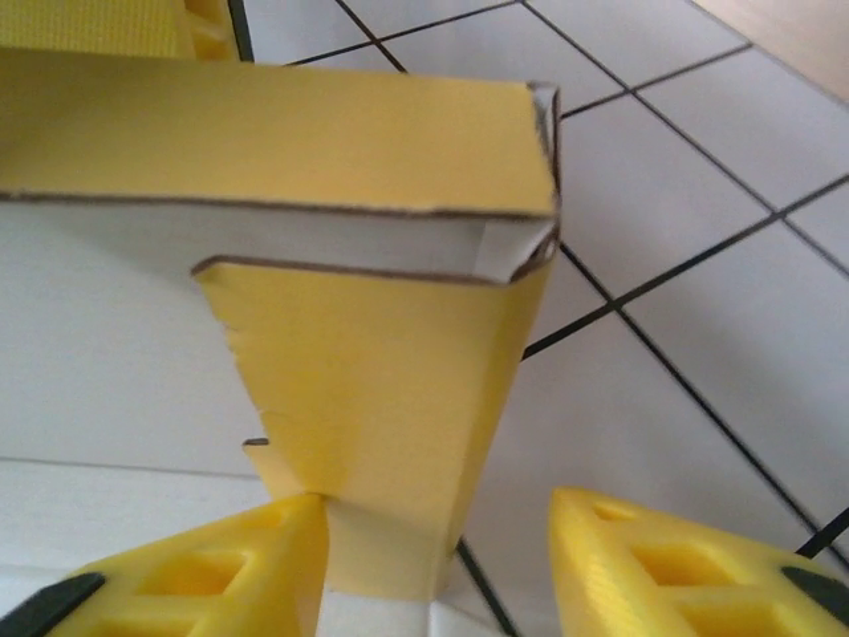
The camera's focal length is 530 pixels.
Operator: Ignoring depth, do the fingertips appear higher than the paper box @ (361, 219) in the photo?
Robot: nope
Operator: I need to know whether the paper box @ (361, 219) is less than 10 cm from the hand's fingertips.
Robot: yep
